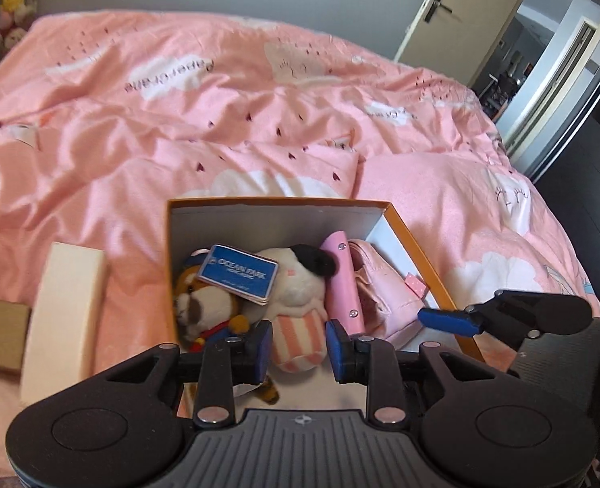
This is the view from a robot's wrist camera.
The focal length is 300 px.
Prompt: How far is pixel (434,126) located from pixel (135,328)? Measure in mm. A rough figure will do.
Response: approx 801 millimetres

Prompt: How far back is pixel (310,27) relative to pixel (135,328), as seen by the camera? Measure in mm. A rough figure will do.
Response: Pixel (310,27) sits 1239 millimetres further back.

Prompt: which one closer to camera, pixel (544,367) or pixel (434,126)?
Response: Pixel (544,367), by the look of it.

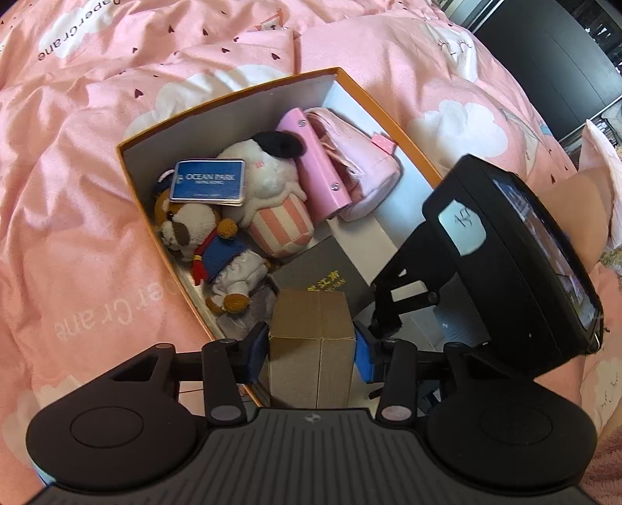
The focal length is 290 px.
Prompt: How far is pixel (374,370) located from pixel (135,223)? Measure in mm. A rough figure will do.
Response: approx 250 millimetres

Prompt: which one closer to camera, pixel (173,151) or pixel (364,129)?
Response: Pixel (173,151), by the look of it.

